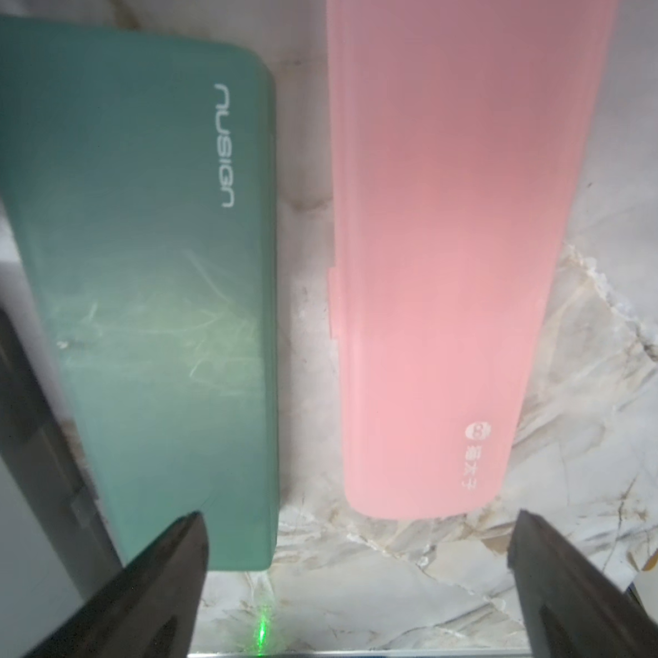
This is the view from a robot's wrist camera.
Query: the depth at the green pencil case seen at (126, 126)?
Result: 9.3cm
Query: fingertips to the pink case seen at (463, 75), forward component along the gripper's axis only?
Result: 5.3cm
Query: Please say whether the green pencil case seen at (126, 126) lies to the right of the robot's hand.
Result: no
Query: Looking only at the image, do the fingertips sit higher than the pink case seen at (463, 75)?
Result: no
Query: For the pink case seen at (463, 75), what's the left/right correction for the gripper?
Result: right 2.6cm
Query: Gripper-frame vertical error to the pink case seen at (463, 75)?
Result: up 9.8cm
